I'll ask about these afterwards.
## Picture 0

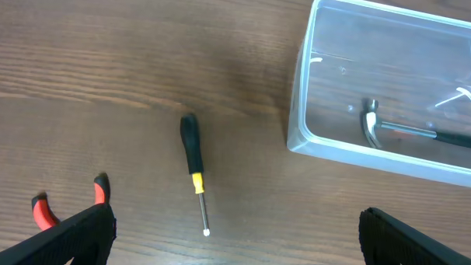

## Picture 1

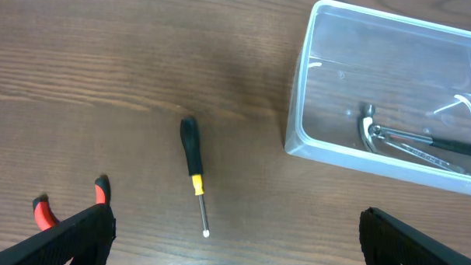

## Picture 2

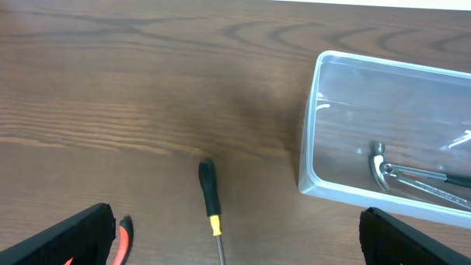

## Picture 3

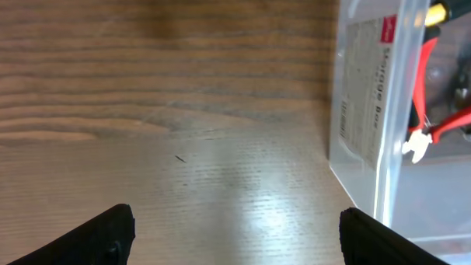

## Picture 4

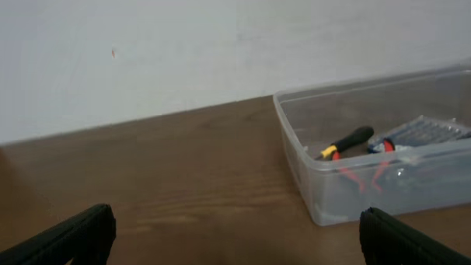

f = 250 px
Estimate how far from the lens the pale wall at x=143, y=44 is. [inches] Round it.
21

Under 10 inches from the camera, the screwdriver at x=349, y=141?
nope

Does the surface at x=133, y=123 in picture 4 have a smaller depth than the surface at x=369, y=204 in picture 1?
nope

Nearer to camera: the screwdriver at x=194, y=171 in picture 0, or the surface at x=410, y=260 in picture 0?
surface at x=410, y=260 in picture 0

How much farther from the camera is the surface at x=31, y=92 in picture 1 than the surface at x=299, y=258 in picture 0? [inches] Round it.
2

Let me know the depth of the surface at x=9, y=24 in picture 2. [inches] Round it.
19

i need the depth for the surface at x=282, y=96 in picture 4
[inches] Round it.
15

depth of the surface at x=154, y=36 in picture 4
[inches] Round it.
21

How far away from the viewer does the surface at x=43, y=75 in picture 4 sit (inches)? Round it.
22

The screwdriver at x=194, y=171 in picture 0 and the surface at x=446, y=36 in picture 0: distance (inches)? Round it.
14

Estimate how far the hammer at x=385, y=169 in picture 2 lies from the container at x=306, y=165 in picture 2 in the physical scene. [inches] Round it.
7

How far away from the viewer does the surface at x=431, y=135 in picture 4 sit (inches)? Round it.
15

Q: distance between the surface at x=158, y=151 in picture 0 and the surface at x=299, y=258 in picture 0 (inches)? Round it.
9

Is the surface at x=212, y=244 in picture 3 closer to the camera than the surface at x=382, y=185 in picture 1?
yep

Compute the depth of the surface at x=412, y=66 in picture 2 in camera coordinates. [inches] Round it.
13

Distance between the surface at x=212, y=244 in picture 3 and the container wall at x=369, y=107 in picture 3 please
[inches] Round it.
8

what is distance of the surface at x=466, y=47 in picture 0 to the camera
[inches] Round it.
13

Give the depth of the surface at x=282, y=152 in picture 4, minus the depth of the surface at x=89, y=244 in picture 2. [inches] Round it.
13

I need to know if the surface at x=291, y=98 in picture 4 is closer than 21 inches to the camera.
yep

